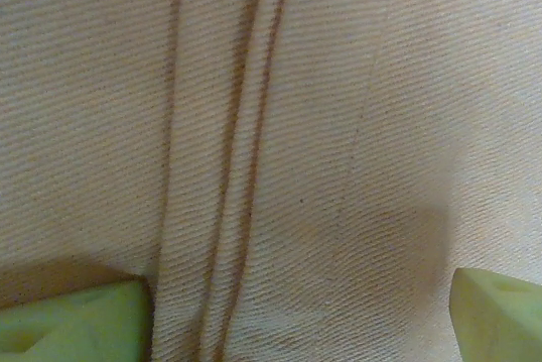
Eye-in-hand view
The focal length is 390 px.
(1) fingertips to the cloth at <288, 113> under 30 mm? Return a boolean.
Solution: False
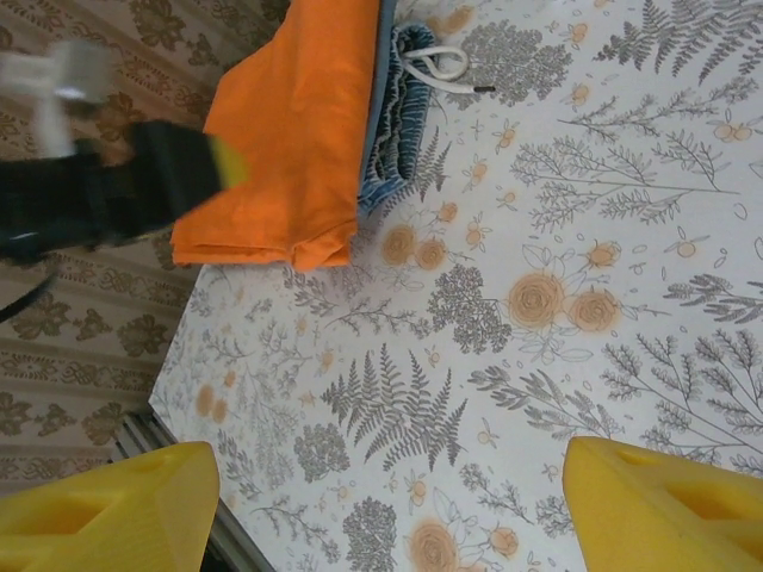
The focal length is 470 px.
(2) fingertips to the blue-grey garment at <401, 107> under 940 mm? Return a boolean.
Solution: True
